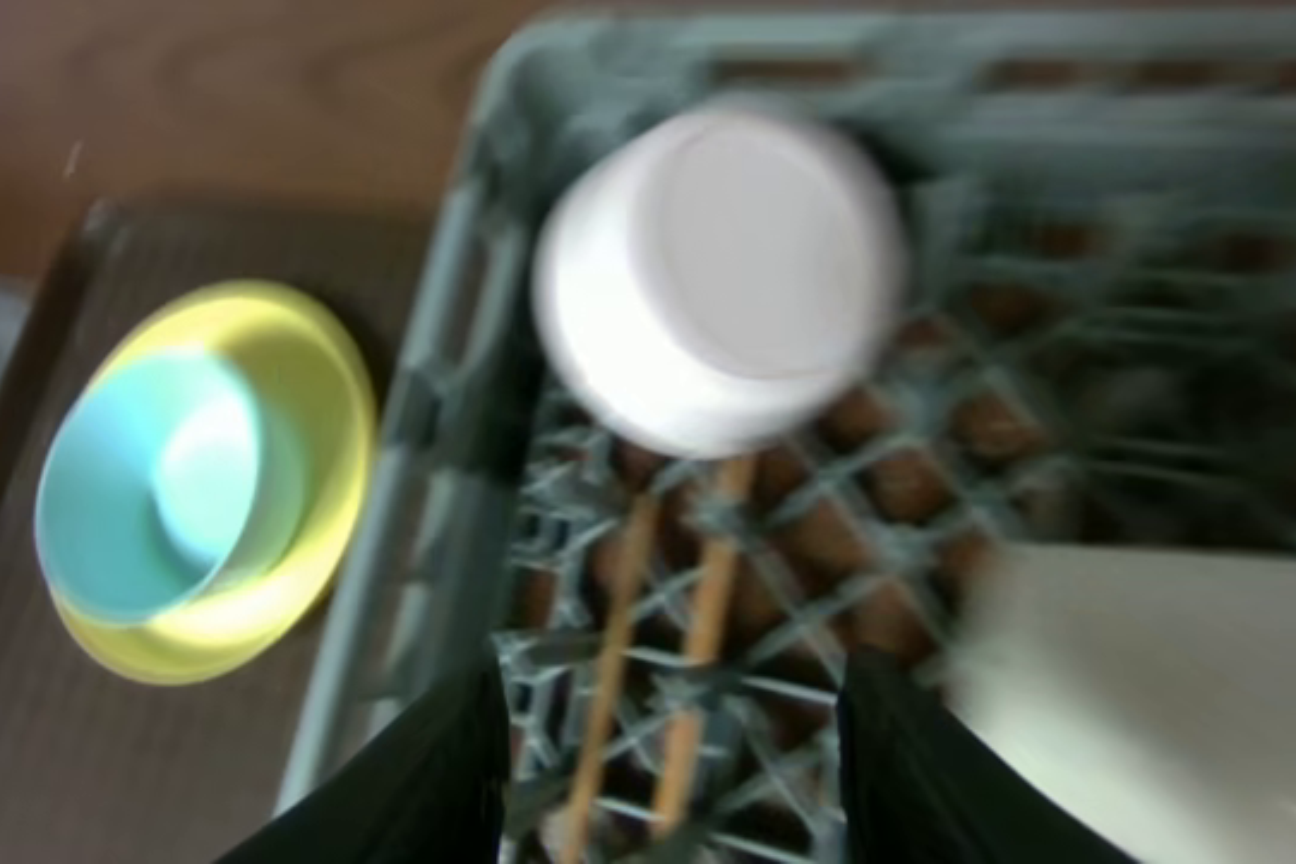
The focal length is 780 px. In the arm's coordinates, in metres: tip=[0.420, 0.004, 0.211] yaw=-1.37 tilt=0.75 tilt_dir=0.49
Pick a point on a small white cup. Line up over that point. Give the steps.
Small white cup: pixel (721, 253)
Spot straight below the gripper: (803, 675)
Offset right in the picture ~ -0.011 m
Offset up in the picture ~ 0.124 m
Picture right, in the arm's axes = (cos(yaw), sin(yaw)) = (cos(-1.37), sin(-1.37)) = (0.199, -0.980)
Picture up, in the arm's axes = (-sin(yaw), cos(yaw)) = (0.980, 0.199)
Move = offset right * picture right + offset up * picture up = -0.011 * (0.199, -0.980) + 0.124 * (0.980, 0.199) = (0.119, 0.035) m
Target = tip + move = (0.420, 0.004) + (0.119, 0.035) = (0.539, 0.039) m
Distance to move = sqrt(0.119**2 + 0.035**2) = 0.124 m
Lined up before the move (within 0.02 m)? 0.124 >= 0.02, so no
